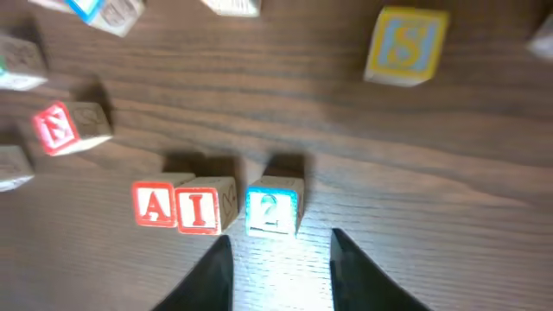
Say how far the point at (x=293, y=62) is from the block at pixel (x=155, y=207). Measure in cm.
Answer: 12.7
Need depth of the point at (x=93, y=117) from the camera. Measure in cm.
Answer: 20.2
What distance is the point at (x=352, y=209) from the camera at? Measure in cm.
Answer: 17.9
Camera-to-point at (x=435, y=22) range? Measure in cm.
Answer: 12.7
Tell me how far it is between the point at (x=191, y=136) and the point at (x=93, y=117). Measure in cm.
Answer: 7.4
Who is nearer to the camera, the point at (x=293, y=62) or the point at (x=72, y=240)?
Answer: point at (x=293, y=62)
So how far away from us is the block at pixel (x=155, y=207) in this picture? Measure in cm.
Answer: 17.9
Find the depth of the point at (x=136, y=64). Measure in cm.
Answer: 20.1
